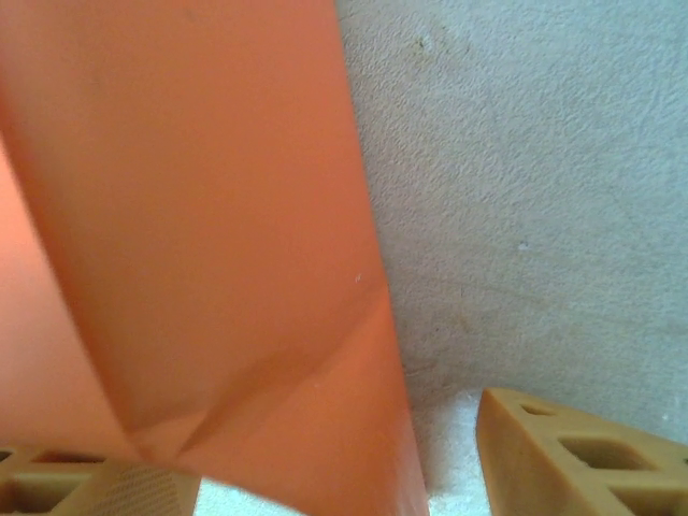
how far away is point [472, 244] from the camera in this shot
(a) 0.087m
(b) 0.044m
a

Give the 3D distance separating point [472, 244] and point [664, 209].
(a) 0.033m
(b) 0.051m
(c) 0.079m
(d) 0.123m
a

Is the gap between the camera and point [617, 434] smaller than 0.041m?
(a) No
(b) Yes
a

How far apart, point to point, are point [444, 304] and point [617, 434]?
(a) 0.038m
(b) 0.009m
(c) 0.004m
(d) 0.018m
a

Given point [412, 301] and point [664, 209], return the one closer to the camera.
(a) point [412, 301]
(b) point [664, 209]
b

Work out how far point [570, 291] is from the camera's viewpoint.
(a) 0.047m
(b) 0.082m
b

